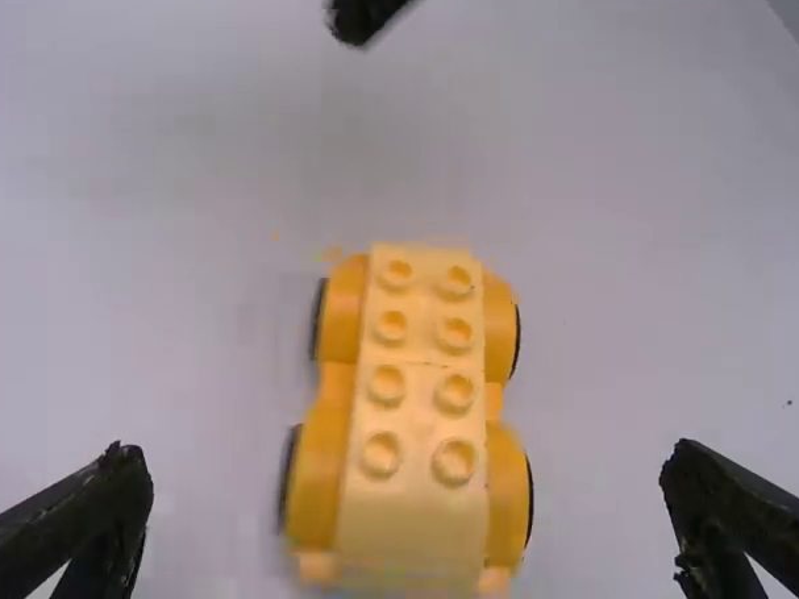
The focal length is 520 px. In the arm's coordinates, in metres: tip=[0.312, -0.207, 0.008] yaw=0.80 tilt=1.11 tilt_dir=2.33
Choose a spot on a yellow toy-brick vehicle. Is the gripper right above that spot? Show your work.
Yellow toy-brick vehicle: at (420, 416)
Spot straight below the gripper: (394, 493)
Error right in the picture ≈ 0.006 m
Error up in the picture ≈ 0.017 m
Picture right, in the arm's axes = (cos(yaw), sin(yaw)) = (cos(0.80), sin(0.80)) = (0.697, 0.717)
Picture up, in the arm's axes = (-sin(yaw), cos(yaw)) = (-0.717, 0.697)
Move = error right · picture right + error up · picture up = 0.006 · (0.697, 0.717) + 0.017 · (-0.717, 0.697) = (-0.008, 0.016) m
Target = tip + move = (0.312, -0.207) + (-0.008, 0.016) = (0.304, -0.191) m
Length of the move = √((-0.008)² + 0.016²) = 0.018 m
Lined up (within 0.02 m)? 0.018 < 0.02, so yes
